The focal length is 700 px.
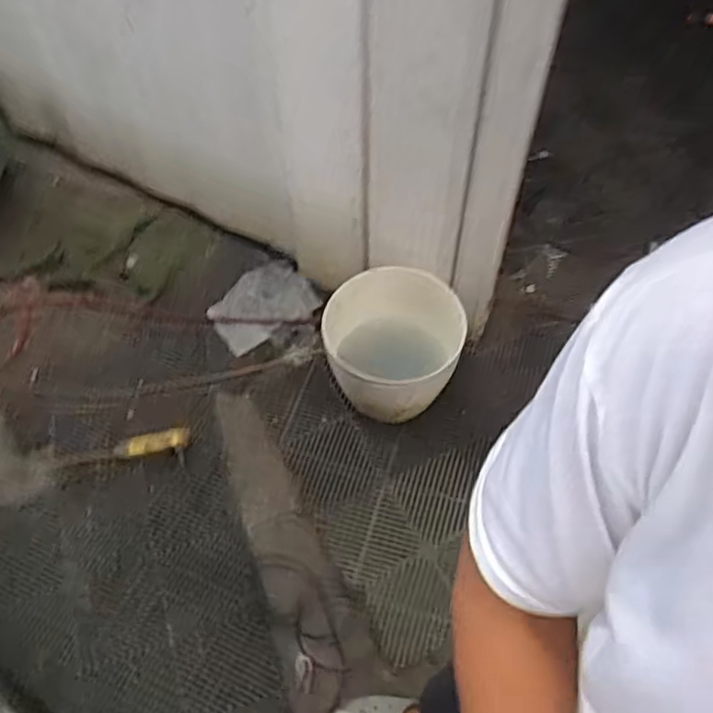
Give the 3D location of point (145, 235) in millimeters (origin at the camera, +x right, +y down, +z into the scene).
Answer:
(-653, -373, 2172)

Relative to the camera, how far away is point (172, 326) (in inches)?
78.17

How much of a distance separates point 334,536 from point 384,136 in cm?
88.6

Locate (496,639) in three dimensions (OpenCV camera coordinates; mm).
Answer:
(92, 186, 449)

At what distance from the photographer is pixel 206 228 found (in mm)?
2153

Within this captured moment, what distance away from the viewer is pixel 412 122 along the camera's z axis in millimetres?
1390

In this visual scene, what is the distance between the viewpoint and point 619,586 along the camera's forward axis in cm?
31.6

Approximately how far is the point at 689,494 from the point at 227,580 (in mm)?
1433

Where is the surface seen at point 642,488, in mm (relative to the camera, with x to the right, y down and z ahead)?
(115, 53, 279)

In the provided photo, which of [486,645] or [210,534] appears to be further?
[210,534]

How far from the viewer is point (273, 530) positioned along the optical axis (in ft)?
5.328

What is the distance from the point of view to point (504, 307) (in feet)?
6.135

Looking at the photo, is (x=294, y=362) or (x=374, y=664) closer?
(x=374, y=664)

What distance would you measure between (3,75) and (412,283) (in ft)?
4.829

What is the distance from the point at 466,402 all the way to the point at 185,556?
780 mm

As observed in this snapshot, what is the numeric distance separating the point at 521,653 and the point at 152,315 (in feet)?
5.595

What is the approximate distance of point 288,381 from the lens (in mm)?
1881

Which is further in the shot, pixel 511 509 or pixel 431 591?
pixel 431 591

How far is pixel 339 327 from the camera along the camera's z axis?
66.27 inches

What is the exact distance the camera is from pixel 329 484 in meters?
1.682

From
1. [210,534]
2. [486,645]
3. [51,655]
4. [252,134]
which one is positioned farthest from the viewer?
[252,134]

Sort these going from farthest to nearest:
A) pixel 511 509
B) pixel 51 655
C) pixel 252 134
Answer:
pixel 252 134 → pixel 51 655 → pixel 511 509

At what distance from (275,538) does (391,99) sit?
984 mm
